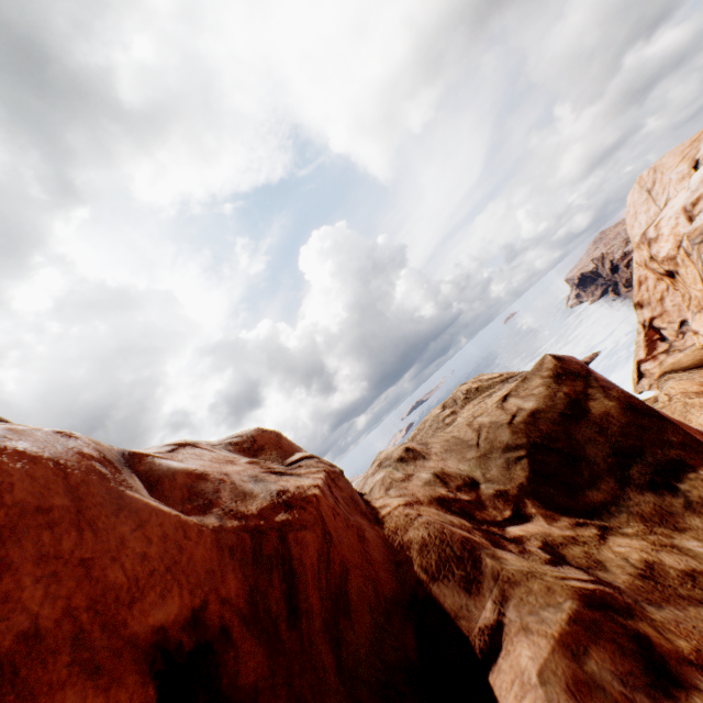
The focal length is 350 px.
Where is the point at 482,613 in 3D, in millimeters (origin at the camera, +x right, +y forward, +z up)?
(1618, 4332, -3229)

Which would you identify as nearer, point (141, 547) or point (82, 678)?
point (82, 678)

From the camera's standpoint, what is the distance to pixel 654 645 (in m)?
3.56

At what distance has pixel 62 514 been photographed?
293cm

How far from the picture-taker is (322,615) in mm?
4023

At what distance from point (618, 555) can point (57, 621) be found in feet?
22.8

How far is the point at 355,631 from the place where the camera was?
169 inches

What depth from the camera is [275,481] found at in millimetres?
6125

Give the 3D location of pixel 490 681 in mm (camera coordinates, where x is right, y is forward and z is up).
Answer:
(1402, 3547, -3331)

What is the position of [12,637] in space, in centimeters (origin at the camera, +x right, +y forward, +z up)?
(-209, 217, -177)

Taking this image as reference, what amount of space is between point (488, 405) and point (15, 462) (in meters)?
10.4

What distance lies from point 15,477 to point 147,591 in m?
1.43

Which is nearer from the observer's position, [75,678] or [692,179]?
[75,678]

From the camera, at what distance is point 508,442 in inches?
334

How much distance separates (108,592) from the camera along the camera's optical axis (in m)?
2.79

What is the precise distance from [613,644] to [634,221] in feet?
251

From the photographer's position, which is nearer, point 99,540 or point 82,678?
point 82,678

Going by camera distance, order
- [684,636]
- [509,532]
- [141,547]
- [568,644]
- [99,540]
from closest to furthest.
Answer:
[99,540], [141,547], [568,644], [684,636], [509,532]

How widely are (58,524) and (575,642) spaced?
4.90 metres

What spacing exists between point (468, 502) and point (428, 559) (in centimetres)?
260

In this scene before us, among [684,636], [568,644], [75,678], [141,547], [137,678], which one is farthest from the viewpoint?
[684,636]

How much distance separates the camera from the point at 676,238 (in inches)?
1008

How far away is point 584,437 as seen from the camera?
7.49m
